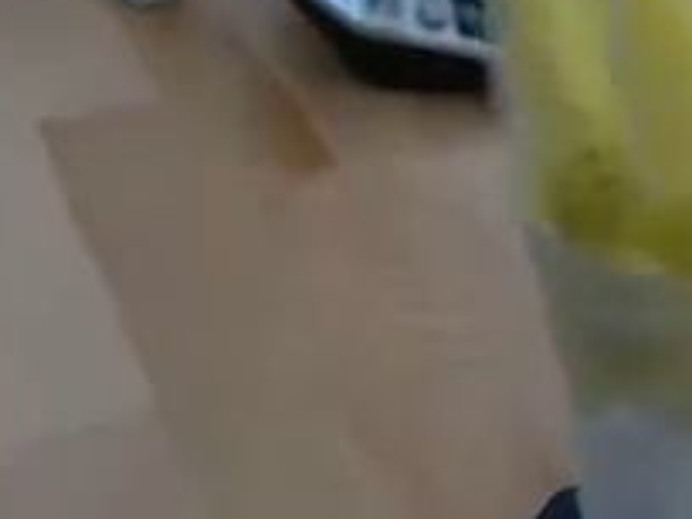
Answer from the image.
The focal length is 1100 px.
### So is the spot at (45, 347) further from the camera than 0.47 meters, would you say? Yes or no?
No.

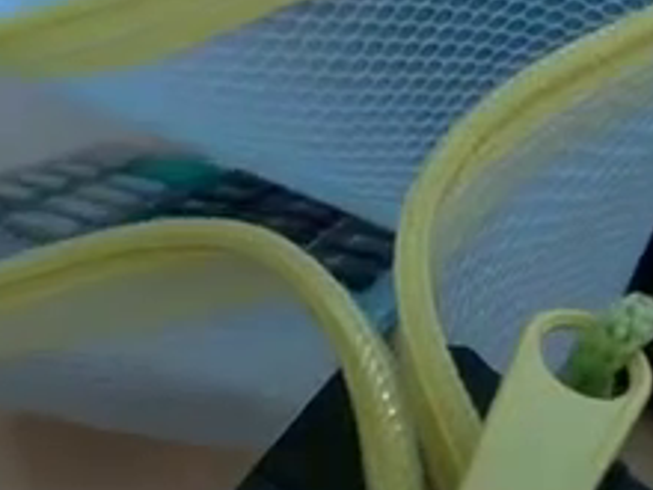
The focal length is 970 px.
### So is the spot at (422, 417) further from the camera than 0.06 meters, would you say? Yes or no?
Yes.

